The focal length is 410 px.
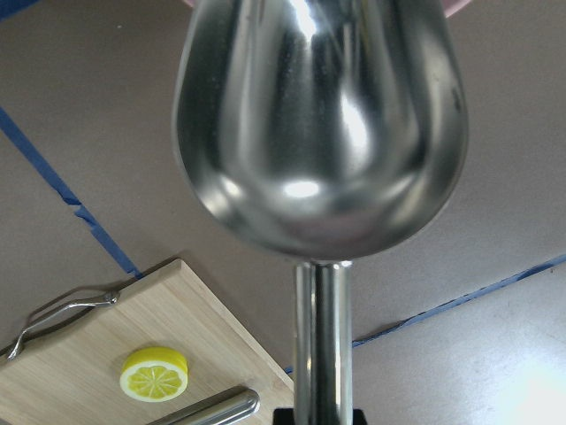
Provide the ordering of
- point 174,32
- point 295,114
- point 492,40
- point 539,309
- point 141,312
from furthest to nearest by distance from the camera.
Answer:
point 539,309, point 141,312, point 492,40, point 174,32, point 295,114

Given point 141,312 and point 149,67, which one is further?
point 141,312

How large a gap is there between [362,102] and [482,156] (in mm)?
260

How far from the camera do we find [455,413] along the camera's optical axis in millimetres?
541

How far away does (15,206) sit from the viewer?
300 millimetres

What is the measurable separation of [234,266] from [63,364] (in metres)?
0.18

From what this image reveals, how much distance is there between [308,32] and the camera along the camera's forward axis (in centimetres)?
11.9

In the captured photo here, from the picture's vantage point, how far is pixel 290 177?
4.66 inches

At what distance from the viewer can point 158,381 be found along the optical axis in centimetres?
37.4

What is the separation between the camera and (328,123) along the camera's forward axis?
0.12m

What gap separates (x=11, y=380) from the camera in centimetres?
36.7

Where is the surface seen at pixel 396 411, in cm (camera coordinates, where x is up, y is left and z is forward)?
(-25.3, -14.3, 51.8)

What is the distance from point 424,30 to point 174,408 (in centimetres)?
42.1

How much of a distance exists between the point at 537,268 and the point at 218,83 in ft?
1.37

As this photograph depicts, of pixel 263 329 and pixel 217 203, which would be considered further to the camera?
pixel 263 329

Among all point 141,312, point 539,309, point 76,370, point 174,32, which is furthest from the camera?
point 539,309

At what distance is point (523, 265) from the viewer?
41.4 cm

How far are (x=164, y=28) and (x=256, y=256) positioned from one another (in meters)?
0.19

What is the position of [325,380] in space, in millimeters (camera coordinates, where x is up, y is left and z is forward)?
(-45, -11, 110)

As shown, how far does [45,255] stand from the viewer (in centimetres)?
32.5

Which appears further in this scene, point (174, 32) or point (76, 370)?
point (76, 370)

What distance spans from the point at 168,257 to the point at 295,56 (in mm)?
262

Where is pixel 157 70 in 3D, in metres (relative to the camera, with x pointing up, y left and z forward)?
(0.092, 0.082, 0.266)
